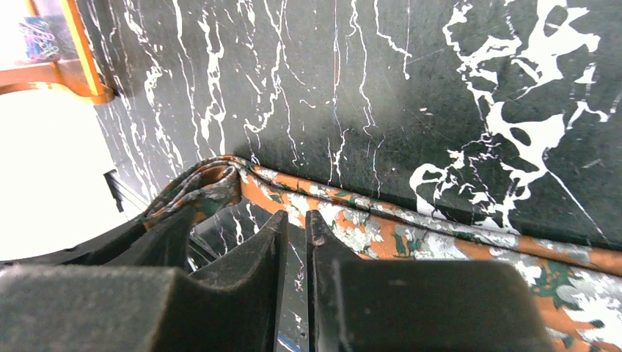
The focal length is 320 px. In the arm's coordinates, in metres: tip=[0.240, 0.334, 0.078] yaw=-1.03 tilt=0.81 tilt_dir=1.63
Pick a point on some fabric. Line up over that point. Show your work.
Fabric: at (571, 273)
Where the gripper would land: (370, 168)
Error right in the picture ≈ 0.103 m
Error up in the picture ≈ -0.008 m
Picture right, in the arm's axes = (cos(yaw), sin(yaw)) = (cos(-1.03), sin(-1.03)) = (0.515, -0.857)
Picture up, in the arm's axes = (-sin(yaw), cos(yaw)) = (0.857, 0.515)
Move = error right × picture right + error up × picture up = 0.103 × (0.515, -0.857) + (-0.008) × (0.857, 0.515) = (0.046, -0.092) m
New position = tip + move = (0.240, 0.334) + (0.046, -0.092) = (0.286, 0.242) m
Distance to move = √(0.046² + (-0.092)²) = 0.103 m
Lined up to begin with (within 0.02 m)? 0.103 ≥ 0.02, so no
